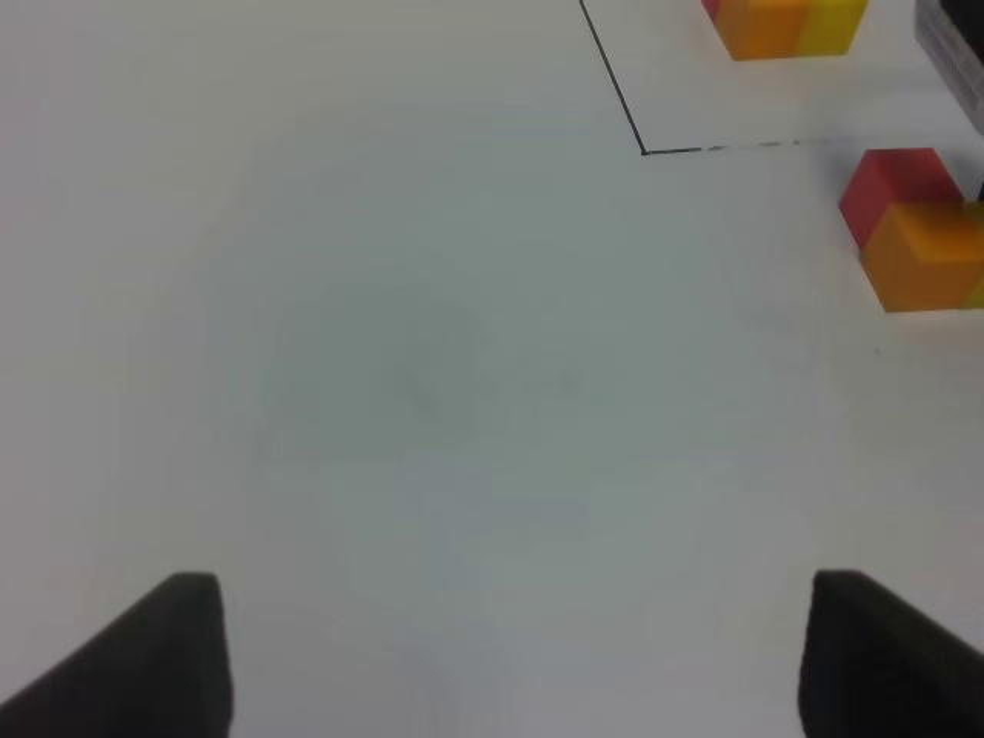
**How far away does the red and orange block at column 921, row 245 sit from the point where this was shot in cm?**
The photo places the red and orange block at column 921, row 245 at a depth of 45.7 centimeters.

